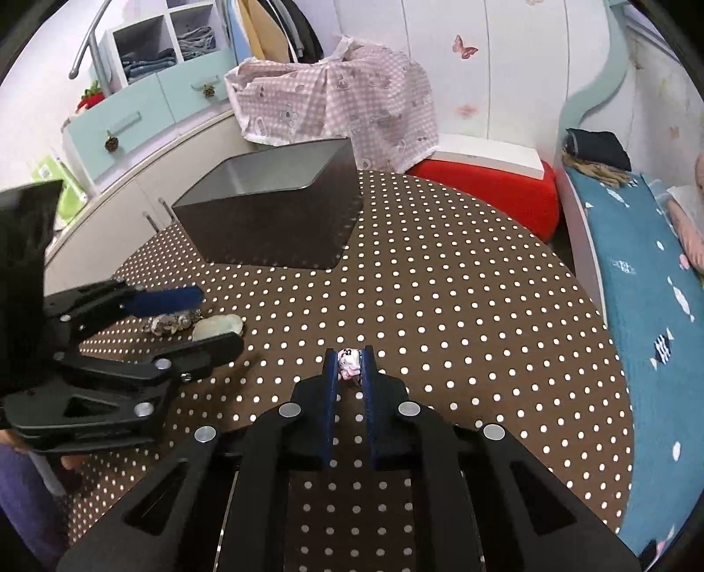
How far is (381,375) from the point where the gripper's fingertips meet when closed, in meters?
0.03

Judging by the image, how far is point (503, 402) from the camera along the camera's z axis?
0.11 metres

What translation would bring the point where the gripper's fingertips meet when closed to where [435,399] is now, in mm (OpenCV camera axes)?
(44, 17, -5)

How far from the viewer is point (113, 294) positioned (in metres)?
0.13

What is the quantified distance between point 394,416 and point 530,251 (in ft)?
0.58

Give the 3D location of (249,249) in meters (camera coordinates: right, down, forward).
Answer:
(-0.078, -0.035, 0.208)

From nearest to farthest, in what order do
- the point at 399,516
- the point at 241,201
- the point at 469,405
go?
the point at 399,516 < the point at 469,405 < the point at 241,201

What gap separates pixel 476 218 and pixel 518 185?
1.02 meters

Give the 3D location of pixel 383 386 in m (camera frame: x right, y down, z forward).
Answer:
(0.013, 0.033, 0.091)

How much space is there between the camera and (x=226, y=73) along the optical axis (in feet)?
2.51

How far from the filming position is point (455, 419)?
11.5 cm

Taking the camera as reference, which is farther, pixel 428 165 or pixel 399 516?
pixel 428 165

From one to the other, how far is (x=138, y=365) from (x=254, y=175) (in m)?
0.23

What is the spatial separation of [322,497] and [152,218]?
3.019 ft

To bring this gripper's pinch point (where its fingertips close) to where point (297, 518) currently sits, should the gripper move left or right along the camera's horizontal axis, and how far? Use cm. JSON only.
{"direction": "left", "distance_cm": 2.5}

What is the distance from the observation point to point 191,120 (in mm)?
763

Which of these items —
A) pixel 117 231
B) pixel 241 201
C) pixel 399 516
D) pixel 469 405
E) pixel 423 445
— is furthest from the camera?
pixel 117 231

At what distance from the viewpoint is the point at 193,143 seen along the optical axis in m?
0.73

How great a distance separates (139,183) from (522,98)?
1631 mm

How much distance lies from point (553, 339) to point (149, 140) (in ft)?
3.68

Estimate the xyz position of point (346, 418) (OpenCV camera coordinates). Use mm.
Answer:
(0, 64, 128)

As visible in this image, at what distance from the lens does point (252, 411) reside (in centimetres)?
13.8

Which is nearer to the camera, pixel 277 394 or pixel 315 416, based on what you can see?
pixel 315 416

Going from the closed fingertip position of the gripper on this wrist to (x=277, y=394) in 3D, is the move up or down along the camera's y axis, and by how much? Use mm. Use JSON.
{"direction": "down", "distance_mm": 21}

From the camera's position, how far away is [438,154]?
1.06 m

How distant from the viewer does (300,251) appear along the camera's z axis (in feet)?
0.64

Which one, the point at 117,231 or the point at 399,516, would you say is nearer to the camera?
the point at 399,516
